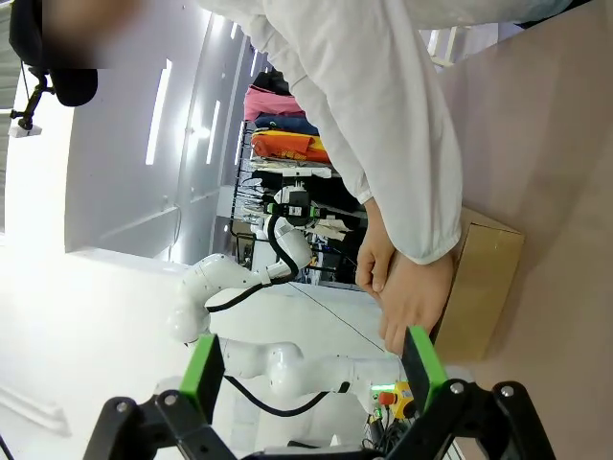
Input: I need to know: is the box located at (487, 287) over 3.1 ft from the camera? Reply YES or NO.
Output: NO
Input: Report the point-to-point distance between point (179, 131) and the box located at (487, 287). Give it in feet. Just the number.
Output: 13.2
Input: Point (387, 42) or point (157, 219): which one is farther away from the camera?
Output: point (157, 219)
